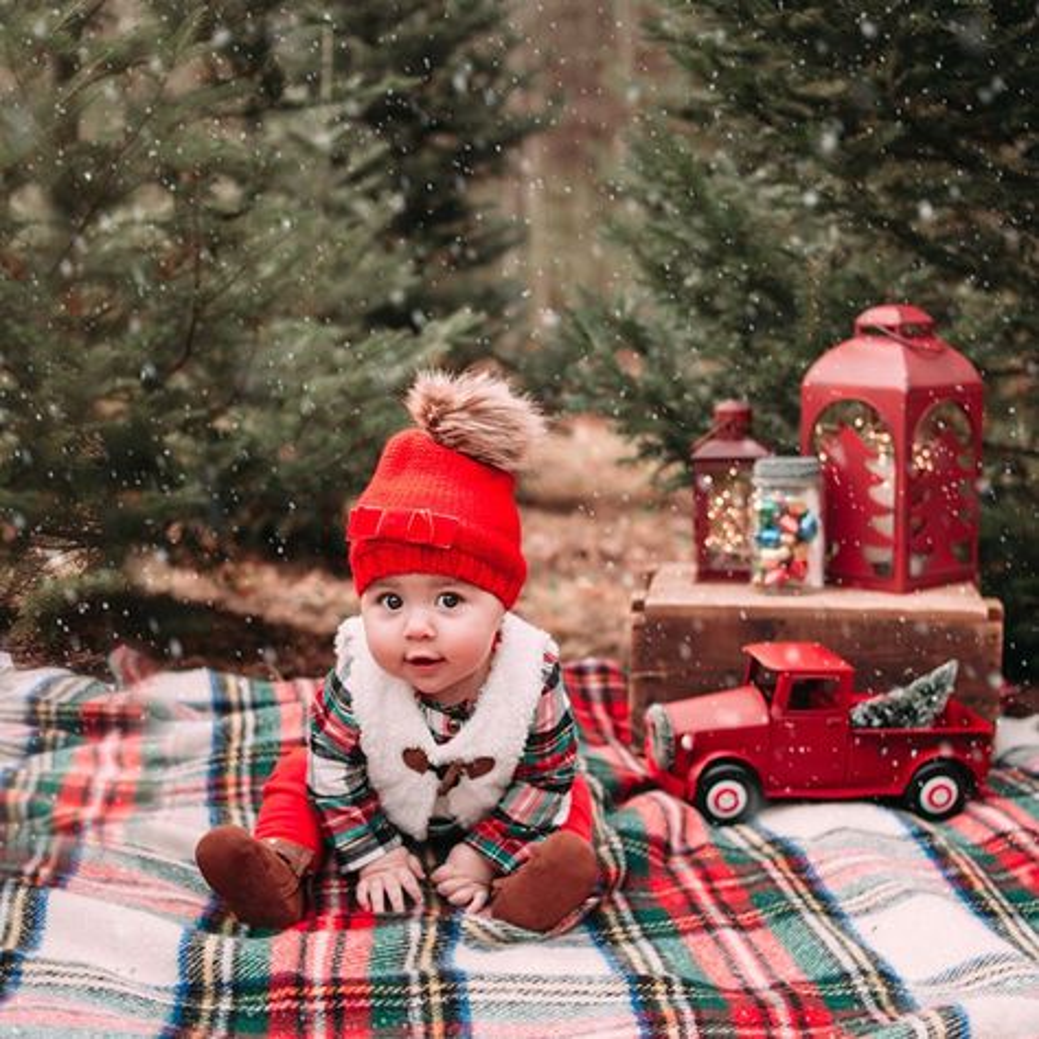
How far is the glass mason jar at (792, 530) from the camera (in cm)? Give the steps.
Edges: (788, 456), (788, 588)
Actual size ≈ 30.5 cm
Apparent size = 588 - 456 = 132 px
Focal length ≈ 1550 px
Distance = focal length · actual size / apparent size = 1550 · 30.5 / 132 = 358.1 cm
